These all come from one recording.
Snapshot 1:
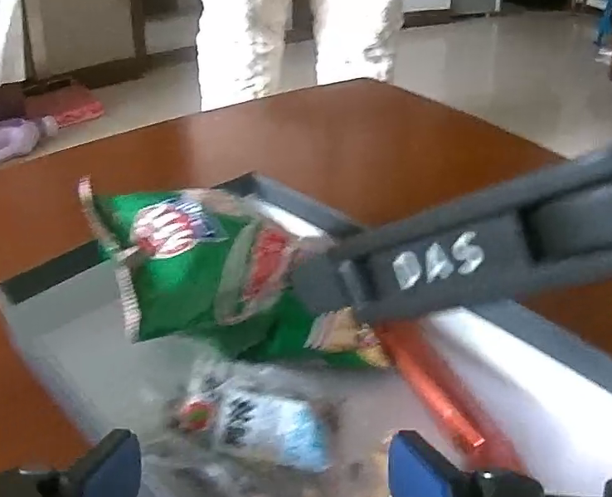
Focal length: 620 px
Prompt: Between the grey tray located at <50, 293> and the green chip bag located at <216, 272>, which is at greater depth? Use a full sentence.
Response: Between the grey tray located at <50, 293> and the green chip bag located at <216, 272>, the greater distance from the camera belongs to the grey tray.

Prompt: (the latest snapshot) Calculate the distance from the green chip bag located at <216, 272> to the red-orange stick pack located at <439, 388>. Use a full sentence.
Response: Going straight from the green chip bag located at <216, 272> to the red-orange stick pack located at <439, 388> covers 103mm.

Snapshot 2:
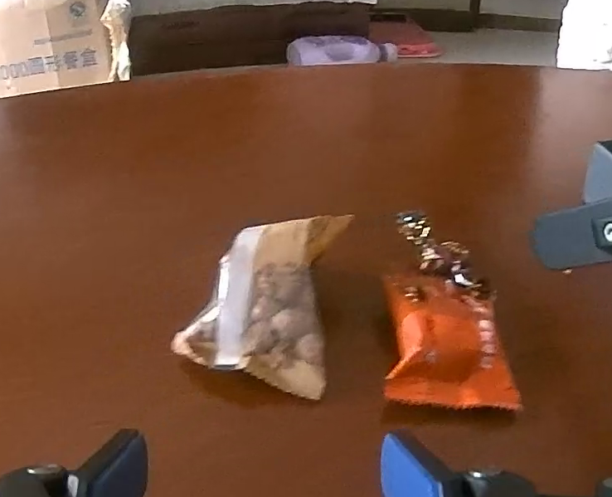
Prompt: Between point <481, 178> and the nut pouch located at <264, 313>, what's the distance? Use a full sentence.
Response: Between point <481, 178> and the nut pouch located at <264, 313>, the distance is 210mm.

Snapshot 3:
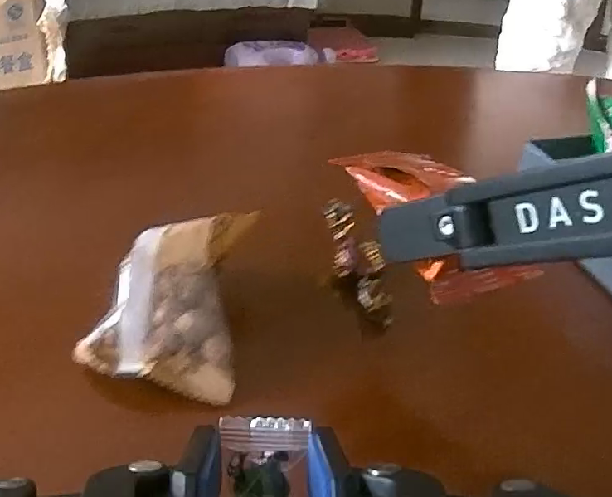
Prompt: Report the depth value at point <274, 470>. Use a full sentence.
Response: The estimated depth of point <274, 470> from the camera is 130mm.

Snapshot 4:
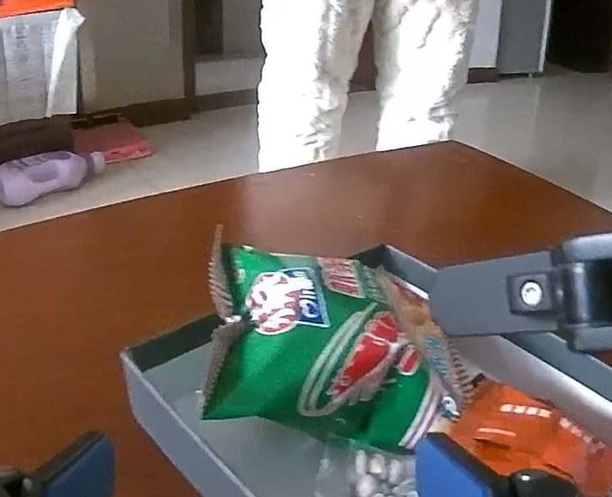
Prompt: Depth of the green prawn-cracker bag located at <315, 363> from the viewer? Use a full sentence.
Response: In this image, the depth of the green prawn-cracker bag located at <315, 363> is roughly 234mm.

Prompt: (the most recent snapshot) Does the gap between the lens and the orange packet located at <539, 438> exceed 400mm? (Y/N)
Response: N

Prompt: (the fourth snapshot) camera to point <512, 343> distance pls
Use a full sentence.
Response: The camera depth at point <512, 343> is 314mm.

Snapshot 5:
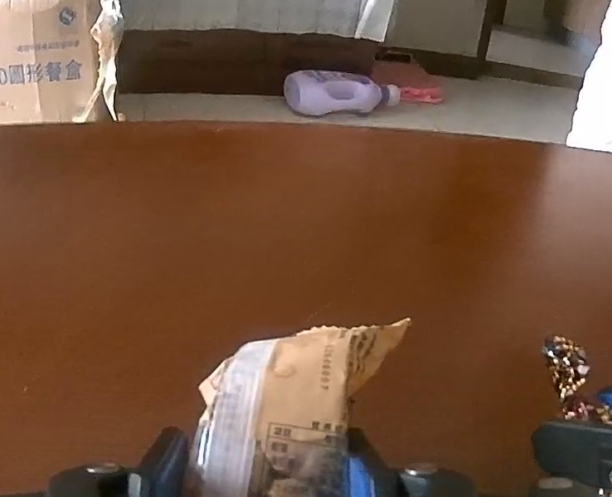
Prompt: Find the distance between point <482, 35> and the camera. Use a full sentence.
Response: The photo places point <482, 35> at a depth of 2207mm.

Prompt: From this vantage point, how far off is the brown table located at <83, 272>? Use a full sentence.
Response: The camera depth at the brown table located at <83, 272> is 275mm.

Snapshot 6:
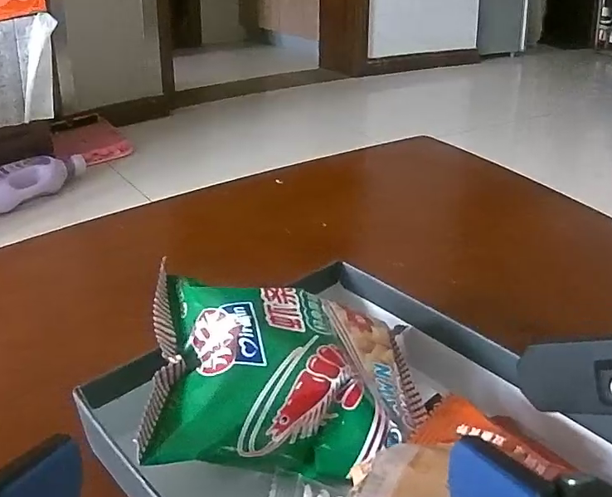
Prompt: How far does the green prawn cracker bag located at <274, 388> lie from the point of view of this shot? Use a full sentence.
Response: By my estimate, the green prawn cracker bag located at <274, 388> is 233mm from the camera.

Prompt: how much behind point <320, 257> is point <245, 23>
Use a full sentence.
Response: Compared with point <320, 257>, point <245, 23> is farther from the lens by 3113mm.

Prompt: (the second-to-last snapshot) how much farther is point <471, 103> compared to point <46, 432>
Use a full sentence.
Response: The distance from the camera to point <471, 103> exceeds that to point <46, 432> by 1775mm.

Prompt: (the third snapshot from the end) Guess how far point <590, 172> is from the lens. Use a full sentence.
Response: Point <590, 172> lies at roughly 2114mm from the camera.

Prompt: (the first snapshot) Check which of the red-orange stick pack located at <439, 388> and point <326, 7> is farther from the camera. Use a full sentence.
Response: When the red-orange stick pack located at <439, 388> and point <326, 7> are compared by camera distance, the farther is point <326, 7>.

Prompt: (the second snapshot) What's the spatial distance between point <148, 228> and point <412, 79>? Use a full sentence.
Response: The straight-line distance between point <148, 228> and point <412, 79> is 304mm.

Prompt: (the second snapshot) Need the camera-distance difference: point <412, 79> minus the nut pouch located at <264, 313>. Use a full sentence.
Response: Along the optical axis, point <412, 79> lies beyond the nut pouch located at <264, 313> by 287mm.

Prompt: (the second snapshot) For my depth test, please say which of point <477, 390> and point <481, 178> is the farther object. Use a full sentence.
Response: When point <477, 390> and point <481, 178> are compared by camera distance, the farther is point <481, 178>.

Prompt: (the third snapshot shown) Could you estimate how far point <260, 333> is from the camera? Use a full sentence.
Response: Point <260, 333> sits 263mm from the camera.

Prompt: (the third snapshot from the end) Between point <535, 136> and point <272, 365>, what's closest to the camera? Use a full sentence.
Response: Comparing point <535, 136> with point <272, 365>, the nearer to the camera is point <272, 365>.

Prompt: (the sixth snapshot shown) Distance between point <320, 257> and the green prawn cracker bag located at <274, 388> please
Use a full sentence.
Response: Going straight from point <320, 257> to the green prawn cracker bag located at <274, 388> covers 224mm.

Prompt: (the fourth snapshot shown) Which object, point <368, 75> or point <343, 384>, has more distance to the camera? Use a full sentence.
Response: Between point <368, 75> and point <343, 384>, the one lying at greater depth is point <368, 75>.

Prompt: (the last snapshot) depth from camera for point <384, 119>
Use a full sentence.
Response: Along the camera's viewing axis, point <384, 119> is 2260mm out.

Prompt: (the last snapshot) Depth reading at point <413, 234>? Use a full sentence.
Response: Measured from the camera, point <413, 234> is 483mm away.

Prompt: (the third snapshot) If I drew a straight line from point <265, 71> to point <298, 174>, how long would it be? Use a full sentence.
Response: Going straight from point <265, 71> to point <298, 174> covers 187mm.

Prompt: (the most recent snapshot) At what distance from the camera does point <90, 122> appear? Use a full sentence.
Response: The range from the camera to point <90, 122> is 2079mm.

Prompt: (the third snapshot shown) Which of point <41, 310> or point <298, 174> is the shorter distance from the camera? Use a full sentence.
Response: Out of point <41, 310> and point <298, 174>, closest to the camera is point <41, 310>.

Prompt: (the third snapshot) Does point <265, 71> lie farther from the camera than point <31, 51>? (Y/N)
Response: N

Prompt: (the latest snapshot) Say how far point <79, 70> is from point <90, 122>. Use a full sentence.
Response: The distance from point <79, 70> to point <90, 122> is 203mm.

